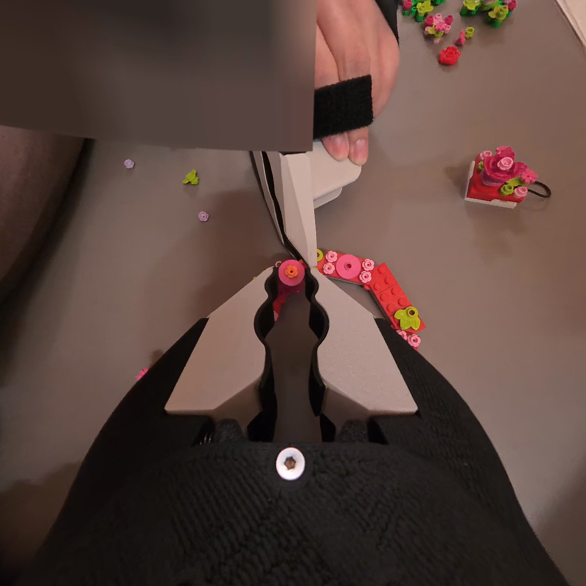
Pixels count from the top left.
point x=75, y=204 z-depth = 22.2 centimetres
distance camera to point x=153, y=219 = 20.9 centimetres
point x=296, y=190 range from camera = 13.7 centimetres
